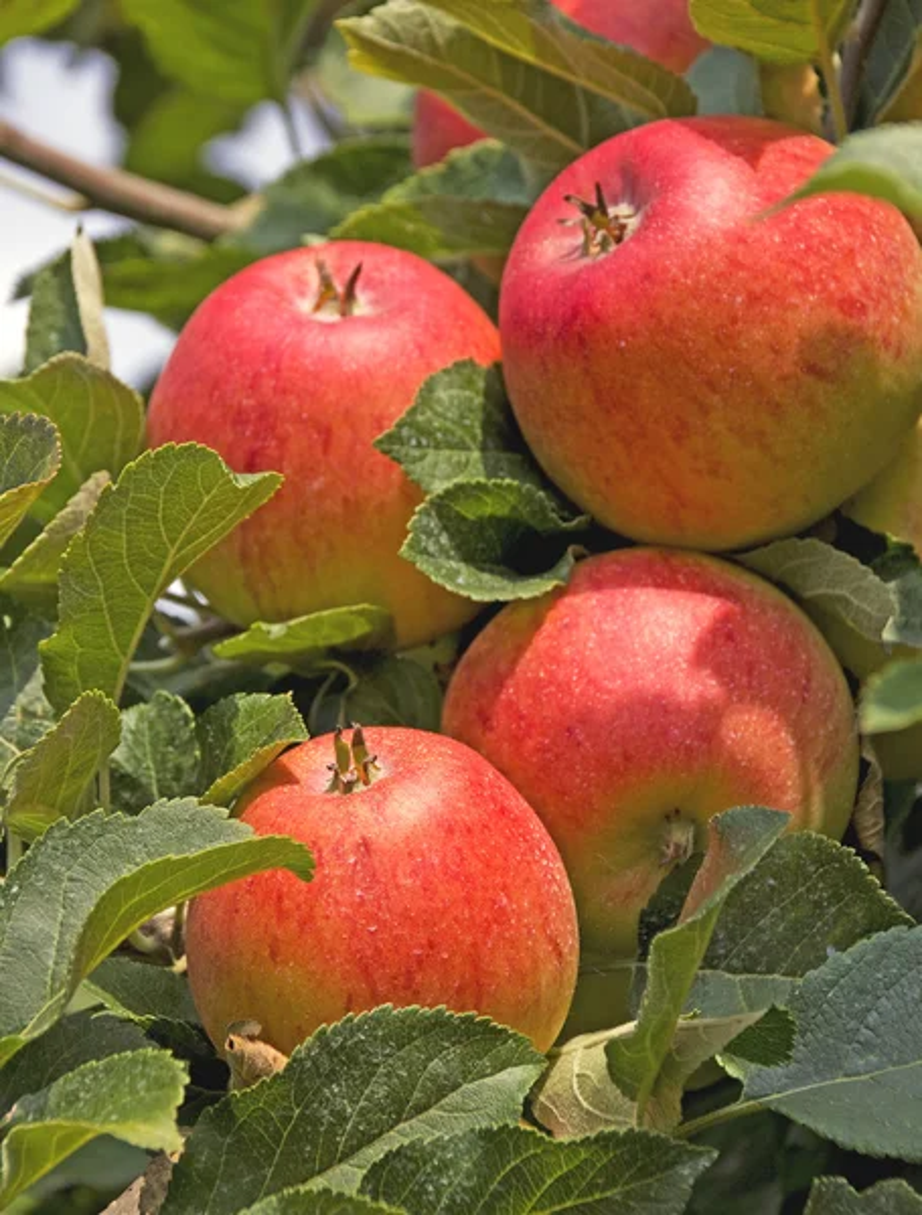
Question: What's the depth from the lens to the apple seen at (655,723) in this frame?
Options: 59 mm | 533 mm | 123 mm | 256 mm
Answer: 533 mm

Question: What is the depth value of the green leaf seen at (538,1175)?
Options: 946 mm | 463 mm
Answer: 463 mm

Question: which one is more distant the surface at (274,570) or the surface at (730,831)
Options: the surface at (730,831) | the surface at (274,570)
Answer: the surface at (274,570)

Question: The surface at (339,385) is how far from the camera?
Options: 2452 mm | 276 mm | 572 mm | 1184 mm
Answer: 572 mm

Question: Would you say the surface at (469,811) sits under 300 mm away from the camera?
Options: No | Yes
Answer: No

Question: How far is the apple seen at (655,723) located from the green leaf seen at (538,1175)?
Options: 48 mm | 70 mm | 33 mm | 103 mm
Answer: 103 mm

